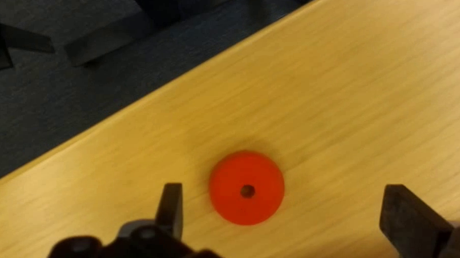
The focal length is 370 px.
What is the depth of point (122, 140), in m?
0.18
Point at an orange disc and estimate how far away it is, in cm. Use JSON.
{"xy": [246, 179], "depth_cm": 17.9}
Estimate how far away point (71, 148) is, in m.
0.18
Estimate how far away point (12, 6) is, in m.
0.98
